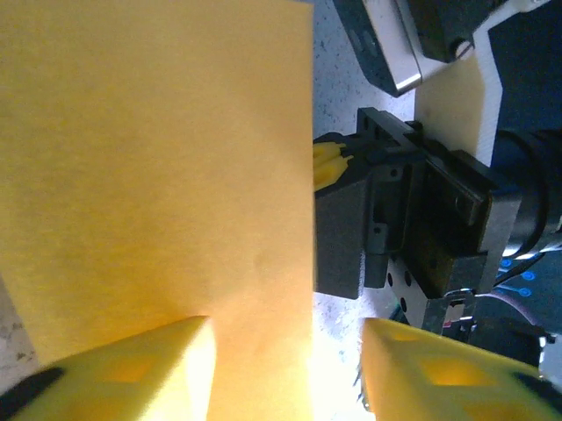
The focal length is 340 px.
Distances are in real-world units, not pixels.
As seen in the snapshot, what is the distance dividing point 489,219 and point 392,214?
39 millimetres

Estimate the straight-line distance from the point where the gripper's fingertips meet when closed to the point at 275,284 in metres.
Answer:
0.017

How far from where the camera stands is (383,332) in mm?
80

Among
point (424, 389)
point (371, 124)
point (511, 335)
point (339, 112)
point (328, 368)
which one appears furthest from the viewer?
point (511, 335)

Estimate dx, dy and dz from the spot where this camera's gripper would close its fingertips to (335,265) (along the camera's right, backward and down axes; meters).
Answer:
(0.020, -0.045, -0.012)

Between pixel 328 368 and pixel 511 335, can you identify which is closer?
pixel 328 368

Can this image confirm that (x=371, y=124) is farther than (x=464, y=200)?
Yes

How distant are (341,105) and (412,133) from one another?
9.2cm

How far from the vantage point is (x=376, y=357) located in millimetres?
82

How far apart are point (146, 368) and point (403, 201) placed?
105 mm

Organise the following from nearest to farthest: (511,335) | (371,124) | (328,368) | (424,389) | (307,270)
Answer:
(424,389) < (307,270) < (371,124) < (328,368) < (511,335)

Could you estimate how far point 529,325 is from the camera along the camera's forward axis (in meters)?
0.346

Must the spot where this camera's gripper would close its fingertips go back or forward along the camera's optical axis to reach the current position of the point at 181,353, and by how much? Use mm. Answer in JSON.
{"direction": "back", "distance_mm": 21}

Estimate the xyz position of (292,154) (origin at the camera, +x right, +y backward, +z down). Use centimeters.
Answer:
(0.3, -9.5, -1.5)

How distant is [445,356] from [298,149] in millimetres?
61

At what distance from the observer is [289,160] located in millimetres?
95

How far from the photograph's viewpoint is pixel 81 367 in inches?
2.57

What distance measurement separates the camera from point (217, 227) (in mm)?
92

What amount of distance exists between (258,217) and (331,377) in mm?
245

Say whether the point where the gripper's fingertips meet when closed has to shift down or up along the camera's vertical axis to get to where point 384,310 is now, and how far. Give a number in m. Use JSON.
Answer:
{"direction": "down", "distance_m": 0.077}

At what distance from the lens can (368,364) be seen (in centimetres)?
9.0

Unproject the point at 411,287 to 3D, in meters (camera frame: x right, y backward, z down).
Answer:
(0.052, -0.136, 0.031)

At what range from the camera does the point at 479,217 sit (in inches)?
4.23

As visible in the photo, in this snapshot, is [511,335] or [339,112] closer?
[339,112]

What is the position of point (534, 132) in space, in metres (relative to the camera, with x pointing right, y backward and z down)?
(0.114, -0.152, -0.035)

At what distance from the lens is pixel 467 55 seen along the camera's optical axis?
0.107m
